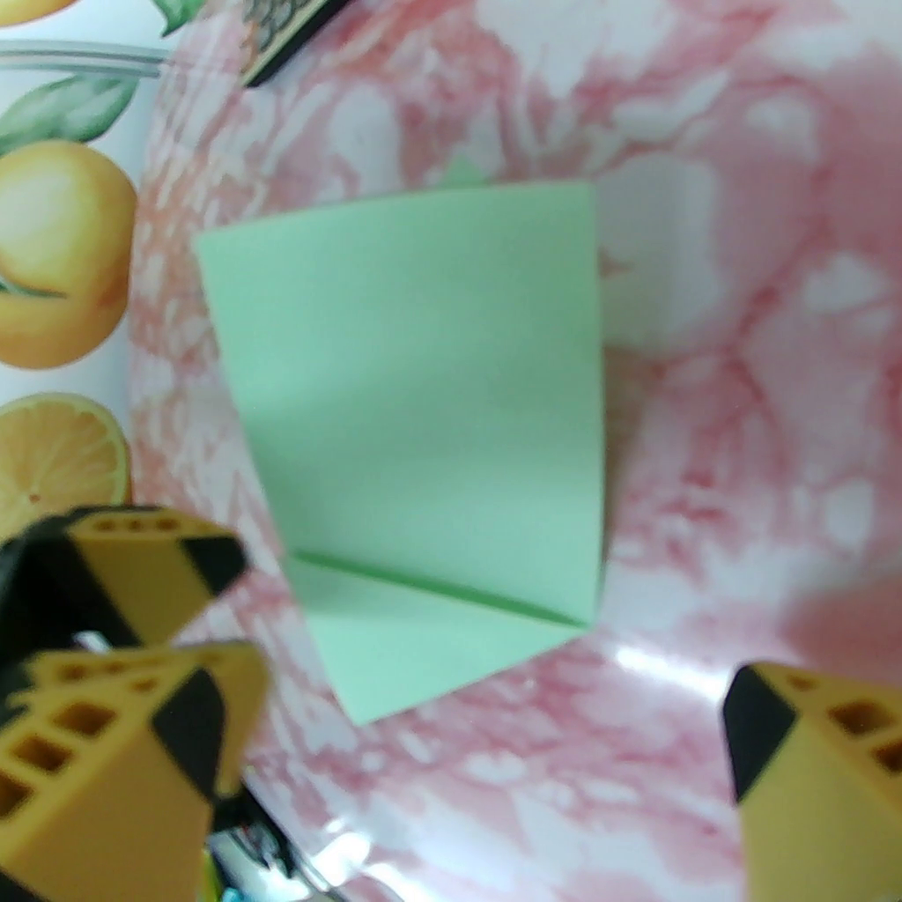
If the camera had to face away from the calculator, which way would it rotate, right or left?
Right.
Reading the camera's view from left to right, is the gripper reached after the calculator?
Yes.
